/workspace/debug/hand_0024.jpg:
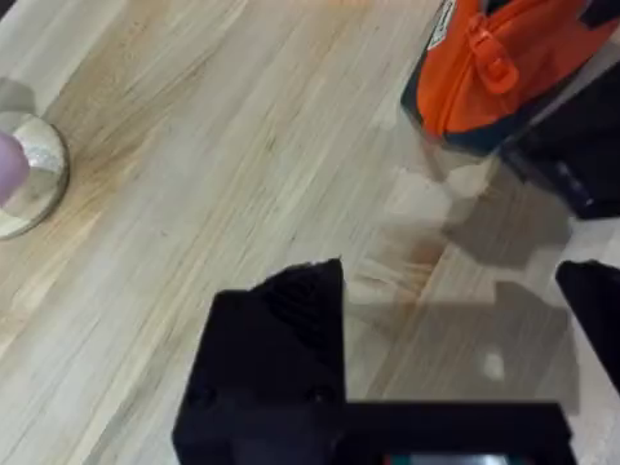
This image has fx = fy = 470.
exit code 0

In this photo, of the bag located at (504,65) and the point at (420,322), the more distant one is the point at (420,322).
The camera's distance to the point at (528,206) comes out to 31.2 cm.
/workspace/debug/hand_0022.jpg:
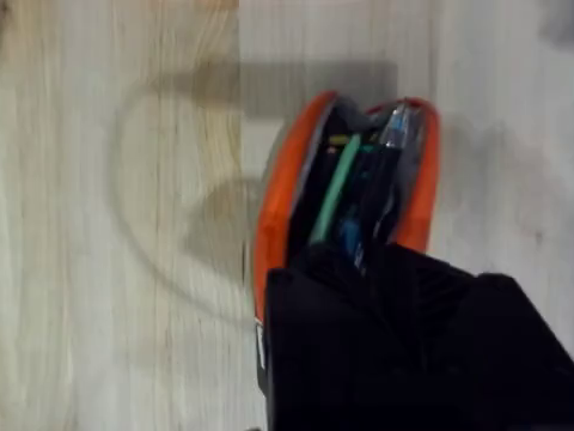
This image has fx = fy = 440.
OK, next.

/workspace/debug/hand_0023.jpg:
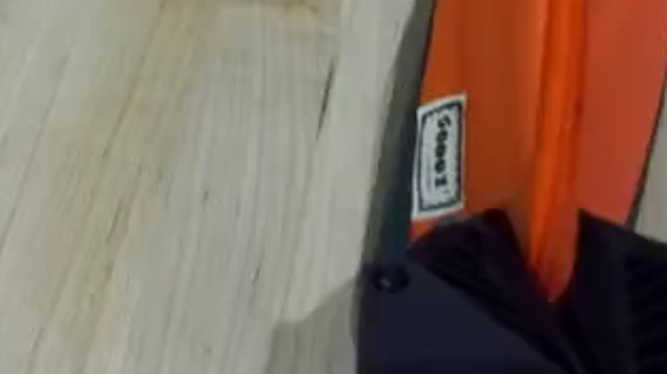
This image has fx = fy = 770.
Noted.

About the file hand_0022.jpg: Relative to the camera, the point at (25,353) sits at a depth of 33.7 cm.
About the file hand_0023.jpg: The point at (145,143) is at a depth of 26.7 cm.
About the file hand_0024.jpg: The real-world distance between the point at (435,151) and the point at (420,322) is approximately 12.1 cm.
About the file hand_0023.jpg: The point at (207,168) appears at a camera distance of 26.7 cm.
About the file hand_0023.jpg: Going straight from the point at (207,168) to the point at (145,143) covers 2.3 cm.
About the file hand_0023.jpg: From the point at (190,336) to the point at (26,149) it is 8.3 cm.
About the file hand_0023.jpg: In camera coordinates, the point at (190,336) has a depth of 24.6 cm.
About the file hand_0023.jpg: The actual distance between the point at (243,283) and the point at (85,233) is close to 5.3 cm.
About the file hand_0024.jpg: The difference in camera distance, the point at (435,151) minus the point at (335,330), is 20.1 cm.
